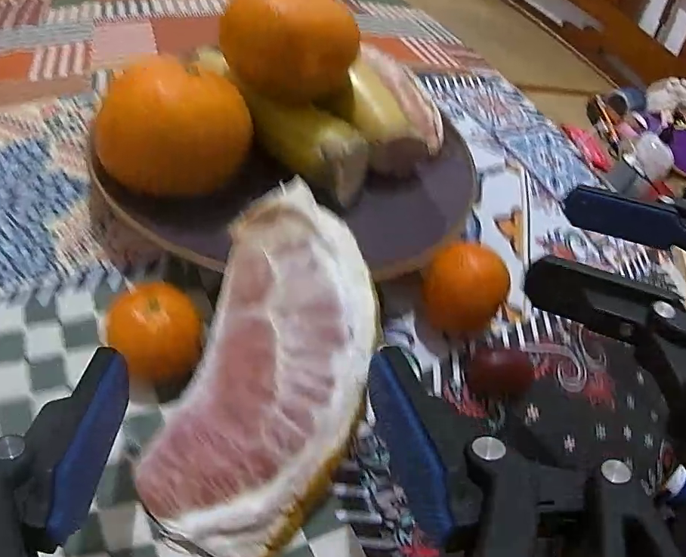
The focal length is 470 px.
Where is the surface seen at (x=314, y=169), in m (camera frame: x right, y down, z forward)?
(-0.011, -0.045, 0.188)

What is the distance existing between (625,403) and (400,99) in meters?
0.195

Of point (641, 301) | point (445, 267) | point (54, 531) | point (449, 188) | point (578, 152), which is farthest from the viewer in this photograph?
point (578, 152)

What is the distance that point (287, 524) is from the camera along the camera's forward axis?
0.388 ft

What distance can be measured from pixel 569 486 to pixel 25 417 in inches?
6.16

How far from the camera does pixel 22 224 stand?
0.173 m

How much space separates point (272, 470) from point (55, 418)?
60mm

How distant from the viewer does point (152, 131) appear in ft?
0.485

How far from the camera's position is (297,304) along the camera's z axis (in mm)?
137

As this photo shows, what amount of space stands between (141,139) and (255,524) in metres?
0.132

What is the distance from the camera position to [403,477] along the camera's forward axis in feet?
0.301

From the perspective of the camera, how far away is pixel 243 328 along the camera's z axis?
0.137m

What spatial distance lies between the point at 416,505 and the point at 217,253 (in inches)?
4.44

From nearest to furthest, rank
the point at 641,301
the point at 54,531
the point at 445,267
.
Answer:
1. the point at 54,531
2. the point at 641,301
3. the point at 445,267

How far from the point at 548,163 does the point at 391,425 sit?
270mm

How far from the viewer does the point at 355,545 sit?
129mm

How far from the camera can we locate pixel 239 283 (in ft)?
0.476

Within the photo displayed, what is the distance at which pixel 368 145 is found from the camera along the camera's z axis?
0.203 meters

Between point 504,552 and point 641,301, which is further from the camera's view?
point 641,301

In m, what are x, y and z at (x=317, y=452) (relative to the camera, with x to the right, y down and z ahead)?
(-0.005, 0.047, 0.119)

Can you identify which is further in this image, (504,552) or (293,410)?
(293,410)

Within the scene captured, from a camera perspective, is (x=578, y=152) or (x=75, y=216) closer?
(x=75, y=216)

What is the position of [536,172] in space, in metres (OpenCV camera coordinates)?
(0.133, -0.067, 0.291)
